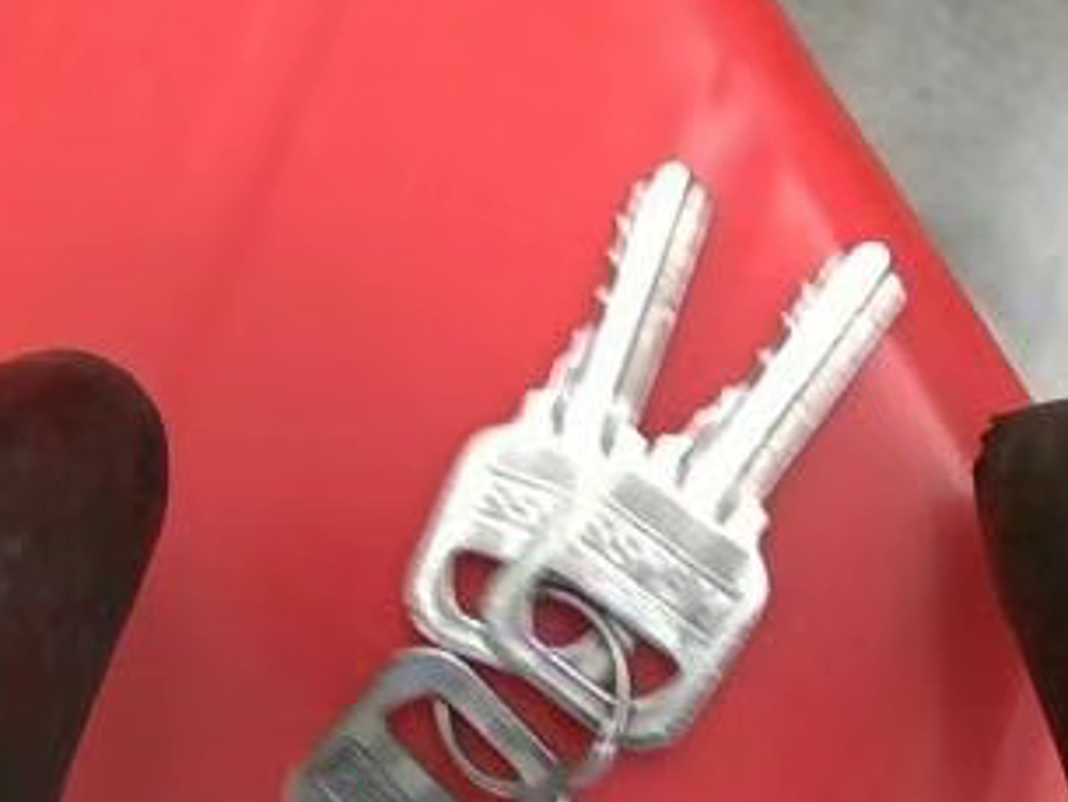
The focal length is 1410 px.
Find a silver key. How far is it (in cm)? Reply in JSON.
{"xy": [519, 471], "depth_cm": 11.4}
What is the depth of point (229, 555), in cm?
11.6
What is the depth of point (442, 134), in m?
0.13
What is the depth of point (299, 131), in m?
0.13
